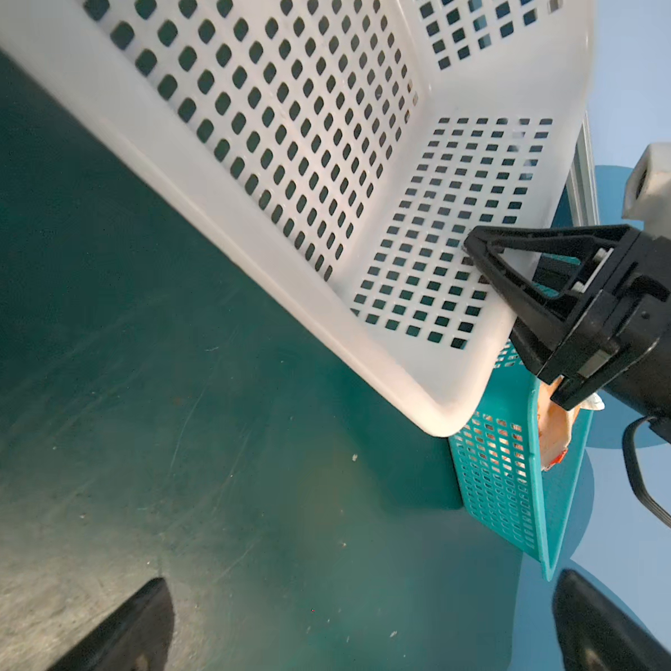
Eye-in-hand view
Along the image's vertical axis, the white basket at [385, 120] is displaced from the teal perforated plastic basket at [517, 498] in this direction: up.
The teal perforated plastic basket at [517, 498] is out of line with the gripper, and to fix that it must be moved in the image to the left.
To place the white basket at [385, 120] at the teal perforated plastic basket at [517, 498], the robot would have to move it horizontally to the right in the image.
